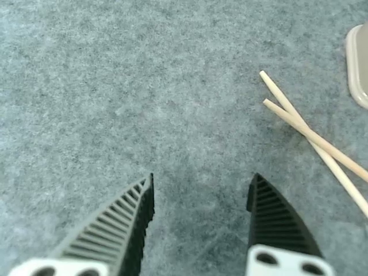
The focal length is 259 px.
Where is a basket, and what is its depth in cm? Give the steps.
Location: (358, 63)
Opposite edges: (357, 26), (357, 101)
Size in the image = 101 − 26 = 75 px
Actual size ≈ 5.0 cm
Distance = focal length × actual size ÷ size in the image = 259 × 5.0 ÷ 75 = 17.3 cm
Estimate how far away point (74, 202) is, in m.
0.149
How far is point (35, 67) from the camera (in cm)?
16.5
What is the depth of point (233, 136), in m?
0.158
